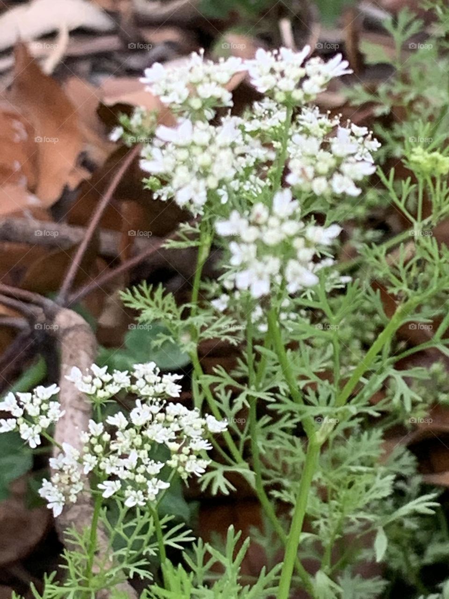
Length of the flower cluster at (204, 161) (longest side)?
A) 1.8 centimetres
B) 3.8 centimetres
A
